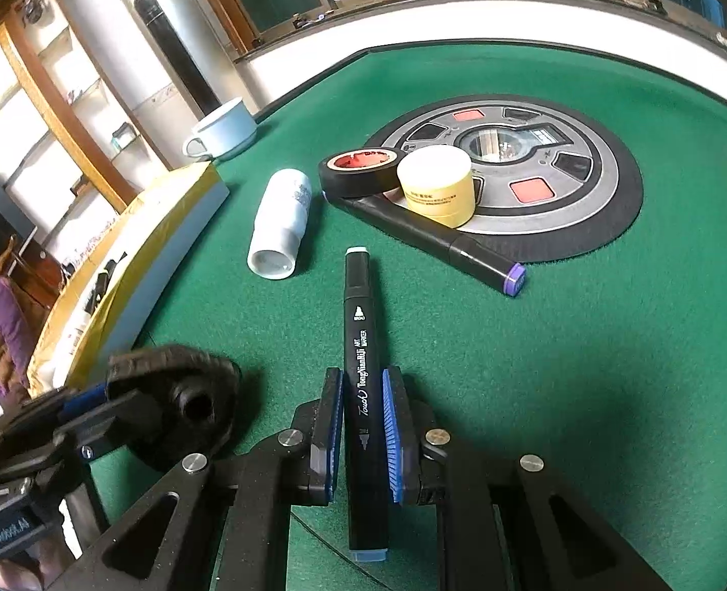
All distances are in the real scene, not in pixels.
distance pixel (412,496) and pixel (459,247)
roughly 110 millimetres
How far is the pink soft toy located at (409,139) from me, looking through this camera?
no pink soft toy in this image
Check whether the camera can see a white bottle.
yes
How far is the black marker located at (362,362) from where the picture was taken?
roughly 122 millimetres
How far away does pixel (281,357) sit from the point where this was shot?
roughly 154 millimetres
